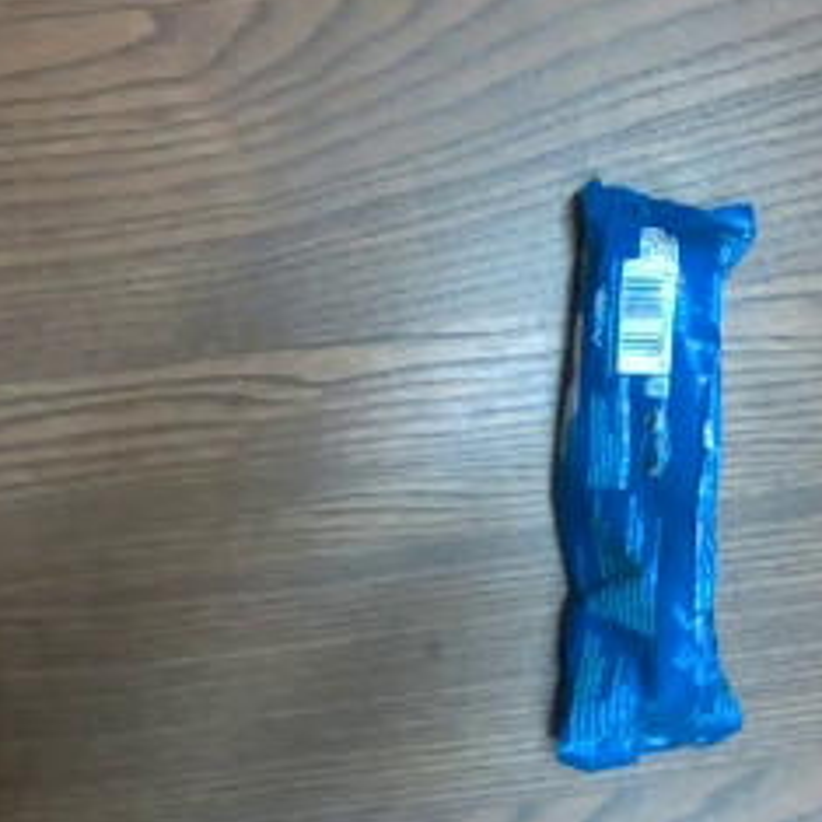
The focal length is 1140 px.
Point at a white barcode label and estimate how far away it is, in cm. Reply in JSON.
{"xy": [645, 274], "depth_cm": 37.0}
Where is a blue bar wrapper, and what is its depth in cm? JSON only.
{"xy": [645, 697], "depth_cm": 36.7}
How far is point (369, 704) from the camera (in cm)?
38.3
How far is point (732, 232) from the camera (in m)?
0.379
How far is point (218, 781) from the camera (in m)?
0.380
